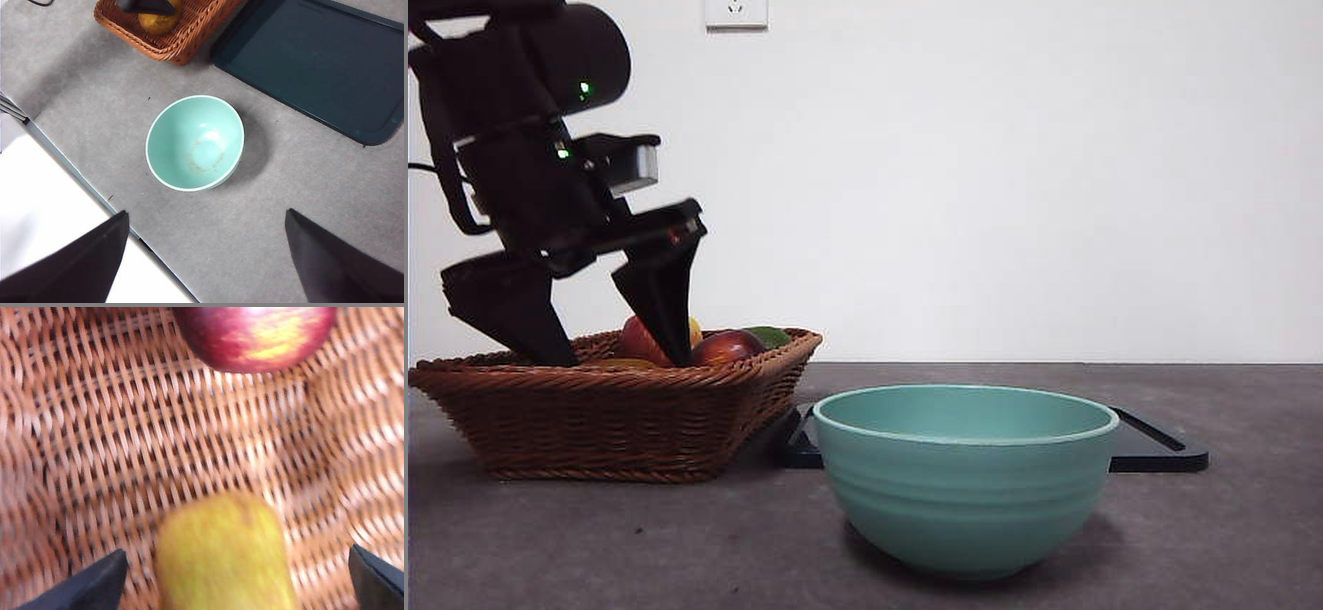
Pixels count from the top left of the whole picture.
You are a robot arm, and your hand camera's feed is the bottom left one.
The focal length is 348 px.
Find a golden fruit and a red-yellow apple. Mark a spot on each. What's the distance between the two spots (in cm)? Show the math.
Golden fruit: at (227, 577), depth ≈ 11.6 cm
Red-yellow apple: at (253, 322), depth ≈ 12.5 cm
Difference across the image ≈ 8.9 cm
Depth difference = 12.5 - 11.6 = 0.9 cm
Distance = √(difference across the image² + depth difference²) = √(8.9² + 0.9²) = 8.9 cm
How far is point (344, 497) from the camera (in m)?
0.175
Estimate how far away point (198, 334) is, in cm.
13.6
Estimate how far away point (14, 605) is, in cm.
12.4
